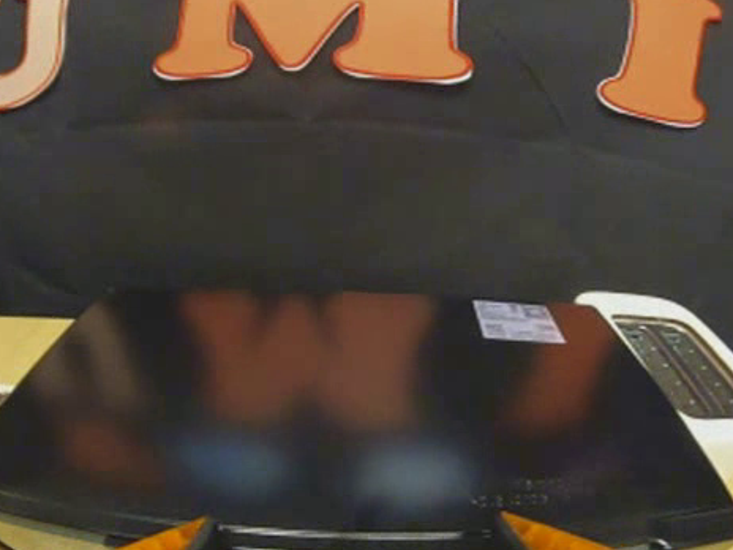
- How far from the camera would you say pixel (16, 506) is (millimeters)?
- 161 mm.
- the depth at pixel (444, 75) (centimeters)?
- 56.2 cm.
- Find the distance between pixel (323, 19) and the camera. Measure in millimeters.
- 528 mm.
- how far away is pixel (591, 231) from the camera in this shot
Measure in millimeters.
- 660 mm.
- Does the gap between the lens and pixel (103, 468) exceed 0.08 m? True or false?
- True.
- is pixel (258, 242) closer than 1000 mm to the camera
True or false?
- True.
